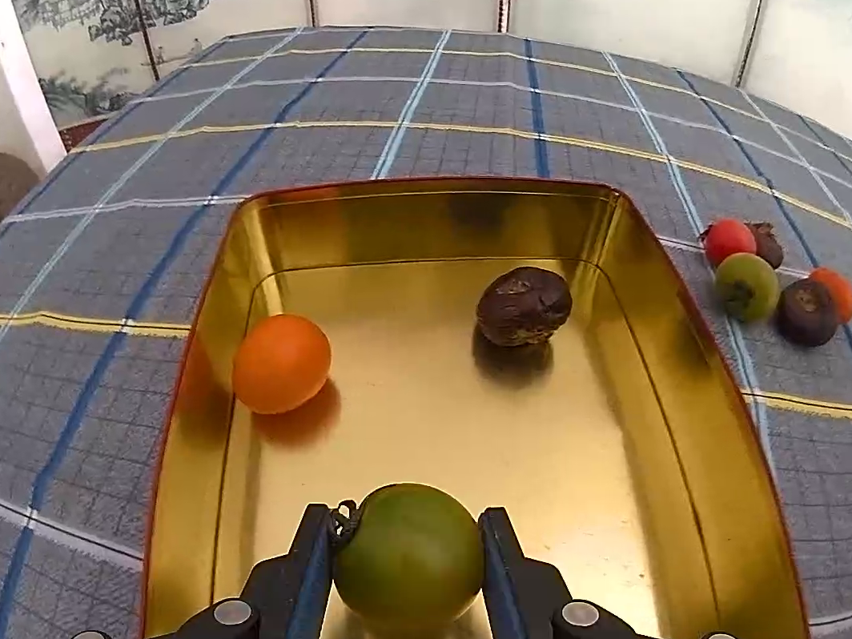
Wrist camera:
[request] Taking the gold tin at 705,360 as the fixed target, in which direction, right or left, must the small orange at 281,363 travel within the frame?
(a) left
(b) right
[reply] (b)
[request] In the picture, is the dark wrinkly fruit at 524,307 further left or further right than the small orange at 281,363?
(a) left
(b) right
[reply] (b)
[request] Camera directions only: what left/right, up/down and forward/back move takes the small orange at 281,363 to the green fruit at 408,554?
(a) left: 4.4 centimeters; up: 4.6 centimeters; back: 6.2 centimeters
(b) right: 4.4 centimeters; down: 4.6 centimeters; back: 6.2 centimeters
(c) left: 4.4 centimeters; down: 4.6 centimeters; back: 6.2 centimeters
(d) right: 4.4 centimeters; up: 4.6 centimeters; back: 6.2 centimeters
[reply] (b)
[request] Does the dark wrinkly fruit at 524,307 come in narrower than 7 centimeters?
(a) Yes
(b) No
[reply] (a)
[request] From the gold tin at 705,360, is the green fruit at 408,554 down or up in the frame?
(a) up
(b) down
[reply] (b)
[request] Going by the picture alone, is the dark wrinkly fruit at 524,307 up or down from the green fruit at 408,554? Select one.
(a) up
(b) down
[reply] (a)
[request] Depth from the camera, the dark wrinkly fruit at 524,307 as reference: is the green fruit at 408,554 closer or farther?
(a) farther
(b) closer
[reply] (b)
